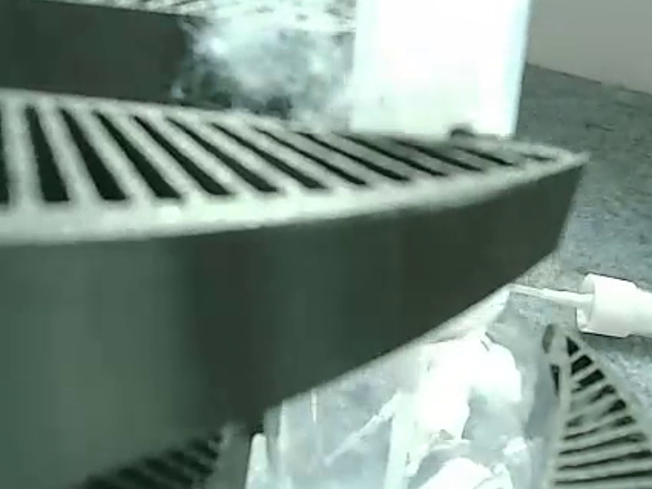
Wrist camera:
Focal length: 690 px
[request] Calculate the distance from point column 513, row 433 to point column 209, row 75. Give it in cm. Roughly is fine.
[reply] 6cm
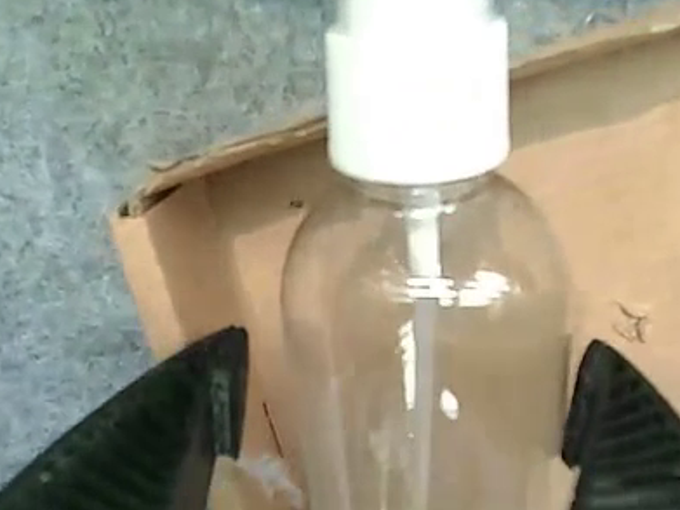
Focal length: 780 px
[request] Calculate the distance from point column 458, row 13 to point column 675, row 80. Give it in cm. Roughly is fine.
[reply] 8cm
